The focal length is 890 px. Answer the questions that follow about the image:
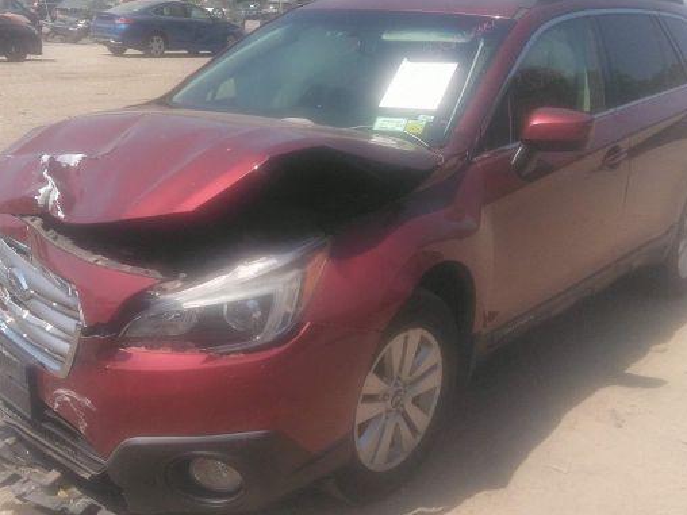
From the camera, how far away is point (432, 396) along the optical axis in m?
3.41

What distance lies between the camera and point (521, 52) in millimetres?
3845

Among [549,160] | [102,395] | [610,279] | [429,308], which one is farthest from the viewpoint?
[610,279]

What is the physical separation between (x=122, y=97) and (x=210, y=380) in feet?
40.3

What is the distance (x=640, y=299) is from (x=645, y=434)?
6.27 ft

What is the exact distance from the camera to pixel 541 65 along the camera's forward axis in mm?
4028

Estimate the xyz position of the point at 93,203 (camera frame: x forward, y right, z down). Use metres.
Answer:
(2.79, -0.80, -0.17)

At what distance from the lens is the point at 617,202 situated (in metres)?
4.57

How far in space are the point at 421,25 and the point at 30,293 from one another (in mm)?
2114

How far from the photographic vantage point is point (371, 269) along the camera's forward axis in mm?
2913

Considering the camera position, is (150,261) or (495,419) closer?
(150,261)

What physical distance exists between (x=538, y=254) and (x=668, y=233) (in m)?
1.71

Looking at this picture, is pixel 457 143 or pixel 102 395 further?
pixel 457 143

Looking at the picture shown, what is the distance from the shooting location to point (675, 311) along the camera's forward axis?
558 centimetres

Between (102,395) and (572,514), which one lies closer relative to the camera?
(102,395)

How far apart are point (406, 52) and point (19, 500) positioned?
242 centimetres

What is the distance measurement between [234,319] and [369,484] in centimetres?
89

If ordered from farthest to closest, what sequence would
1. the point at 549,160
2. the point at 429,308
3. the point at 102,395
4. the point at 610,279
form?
1. the point at 610,279
2. the point at 549,160
3. the point at 429,308
4. the point at 102,395

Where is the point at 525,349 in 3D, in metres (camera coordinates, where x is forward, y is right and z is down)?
(4.91, 0.97, 0.49)

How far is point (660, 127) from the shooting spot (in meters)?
4.93

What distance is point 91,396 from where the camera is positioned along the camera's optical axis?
270cm

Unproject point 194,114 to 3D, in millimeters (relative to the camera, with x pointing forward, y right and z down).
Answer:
(3618, -615, -590)

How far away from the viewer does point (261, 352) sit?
8.69 ft
